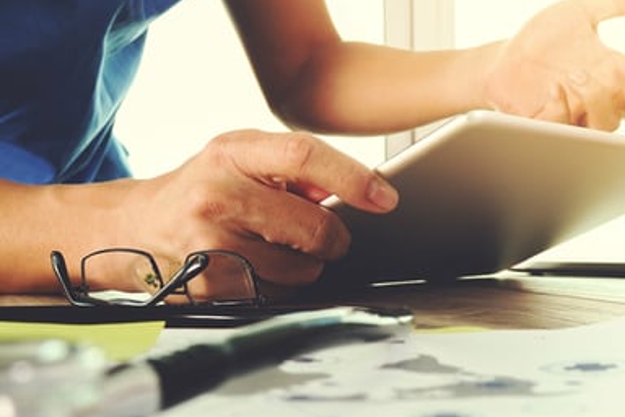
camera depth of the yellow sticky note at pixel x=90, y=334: 39.5 cm
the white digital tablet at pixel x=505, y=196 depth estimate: 59.5 cm
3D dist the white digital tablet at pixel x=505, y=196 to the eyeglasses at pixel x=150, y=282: 20.6 cm
